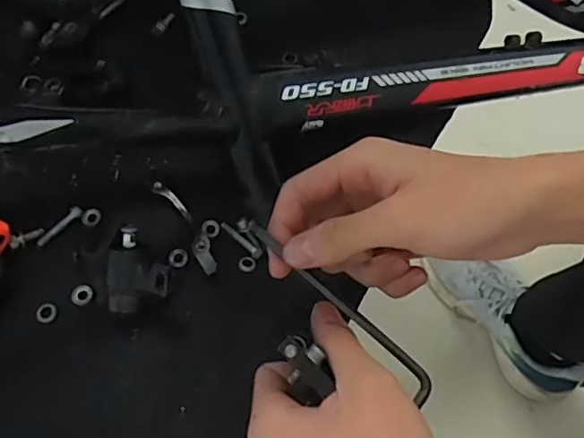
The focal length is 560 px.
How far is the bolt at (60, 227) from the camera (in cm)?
35.7
